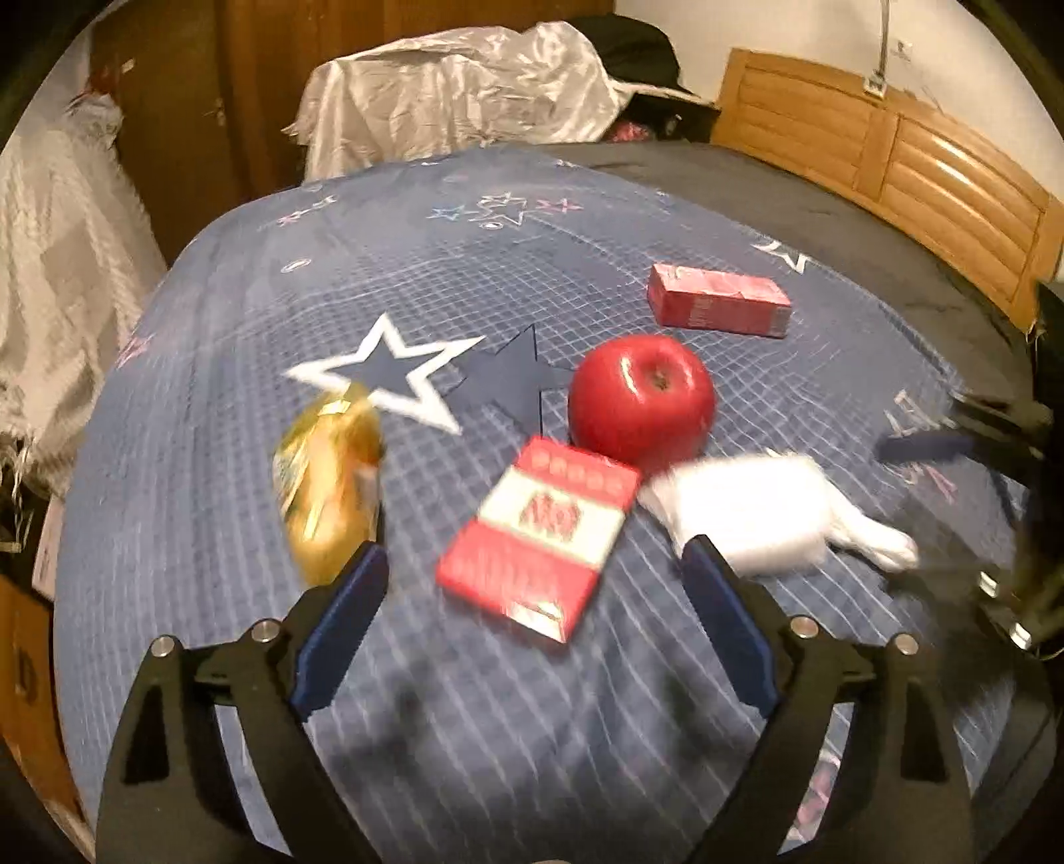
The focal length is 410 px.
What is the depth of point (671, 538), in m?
0.186
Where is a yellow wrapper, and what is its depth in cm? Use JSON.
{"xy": [333, 486], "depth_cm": 16.2}
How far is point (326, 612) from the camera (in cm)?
7.4
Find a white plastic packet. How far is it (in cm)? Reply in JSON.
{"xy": [752, 519], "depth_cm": 15.7}
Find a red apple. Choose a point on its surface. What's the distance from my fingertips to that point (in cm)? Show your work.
Where the fingertips would meet: at (536, 548), depth: about 13.1 cm
Red apple: at (642, 399), depth: about 18.3 cm
Forward = object depth - fingertip depth = 18.3 - 13.1 = 5.2 cm
Right of the fingertips: about 4.9 cm
Down from the fingertips: about -5.4 cm
Straight-line distance = sqrt(forward^2 + right^2 + down^2) = sqrt(5.2^2 + 4.9^2 + (-5.4)^2) = 9.0 cm
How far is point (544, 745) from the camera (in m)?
0.121
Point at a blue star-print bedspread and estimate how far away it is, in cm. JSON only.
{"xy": [399, 266], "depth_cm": 38.6}
